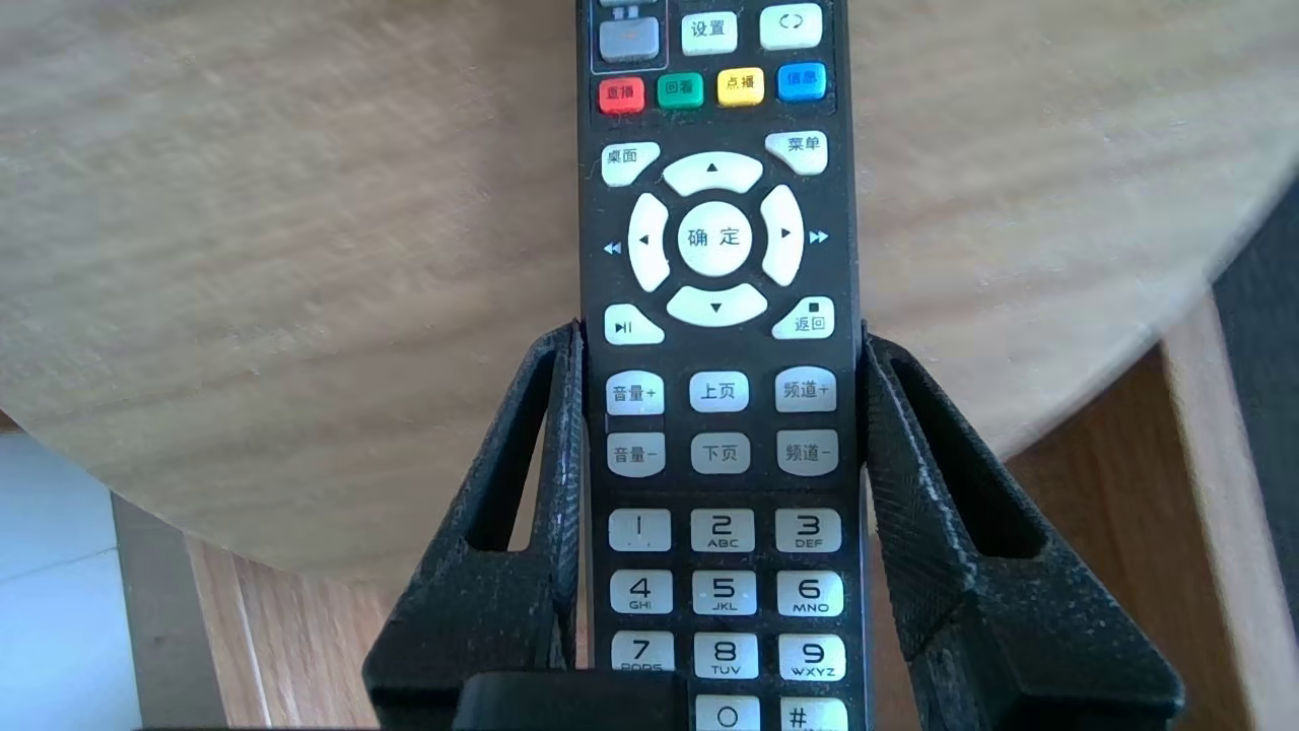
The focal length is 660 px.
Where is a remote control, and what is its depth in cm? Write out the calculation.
Location: (714, 105)
Edges: (586, 368), (856, 362)
Size in pixels = sqrt((856 - 586)^2 + (368 - 362)^2) = 270 px
Physical size: about 4.1 cm
Distance from the camera = focal length * physical size / size in pixels = 660 * 4.1 / 270 = 10.0 cm
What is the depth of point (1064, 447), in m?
0.209
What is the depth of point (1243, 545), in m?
0.155
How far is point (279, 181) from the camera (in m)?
0.145
